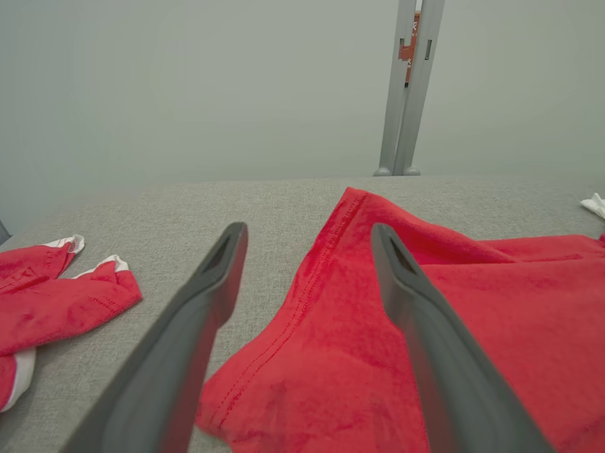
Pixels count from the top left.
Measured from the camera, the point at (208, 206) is 33.4 centimeters away.
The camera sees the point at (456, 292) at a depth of 19.1 centimeters.
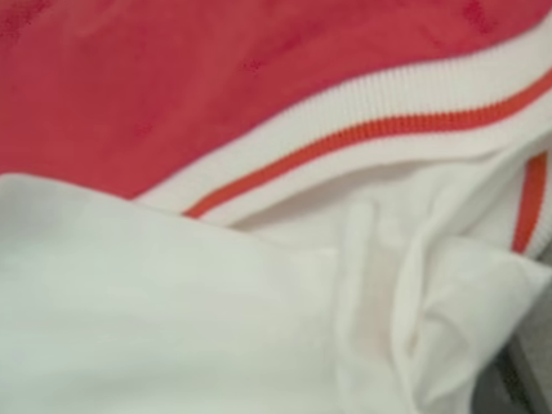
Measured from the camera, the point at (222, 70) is 12.7 centimeters away.
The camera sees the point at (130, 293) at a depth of 10.8 centimeters.
